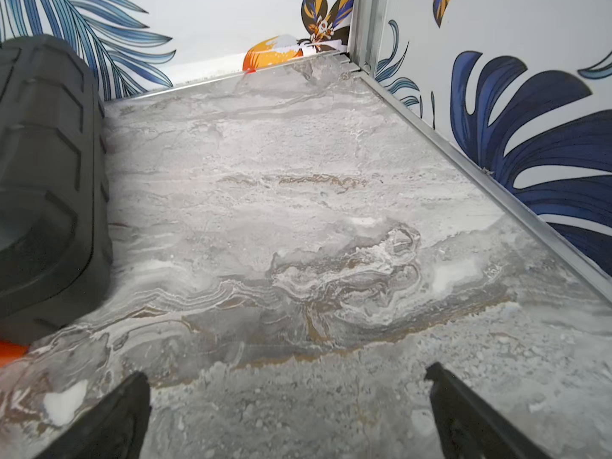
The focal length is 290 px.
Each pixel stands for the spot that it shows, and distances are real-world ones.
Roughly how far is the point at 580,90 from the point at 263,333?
0.894ft

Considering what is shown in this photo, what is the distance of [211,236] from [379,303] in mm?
123

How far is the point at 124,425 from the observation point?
0.072 meters

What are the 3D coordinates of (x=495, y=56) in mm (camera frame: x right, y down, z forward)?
(169, -145, 262)

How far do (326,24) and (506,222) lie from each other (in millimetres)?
365

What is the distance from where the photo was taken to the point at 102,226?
0.180 metres

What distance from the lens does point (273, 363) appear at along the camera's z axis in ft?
0.507

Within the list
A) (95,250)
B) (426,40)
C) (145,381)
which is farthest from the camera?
(426,40)

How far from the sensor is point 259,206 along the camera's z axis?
22.6cm

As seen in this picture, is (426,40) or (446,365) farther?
(426,40)

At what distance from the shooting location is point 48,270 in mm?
128

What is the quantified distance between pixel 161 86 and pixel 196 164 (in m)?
0.229

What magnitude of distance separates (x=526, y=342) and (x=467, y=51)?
0.254 metres

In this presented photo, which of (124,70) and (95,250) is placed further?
(124,70)

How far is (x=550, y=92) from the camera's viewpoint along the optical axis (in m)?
0.230

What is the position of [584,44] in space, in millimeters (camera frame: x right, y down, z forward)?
(194, -120, 207)

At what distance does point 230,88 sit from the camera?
35.1 centimetres

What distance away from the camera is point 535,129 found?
9.55 inches

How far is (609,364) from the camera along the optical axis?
0.156 meters

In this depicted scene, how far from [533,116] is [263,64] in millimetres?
349

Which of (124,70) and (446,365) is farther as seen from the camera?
(124,70)

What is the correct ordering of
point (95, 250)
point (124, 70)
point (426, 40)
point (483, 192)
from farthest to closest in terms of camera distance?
1. point (124, 70)
2. point (426, 40)
3. point (483, 192)
4. point (95, 250)

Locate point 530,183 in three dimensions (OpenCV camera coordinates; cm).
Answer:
(18.8, -3.7, 25.0)
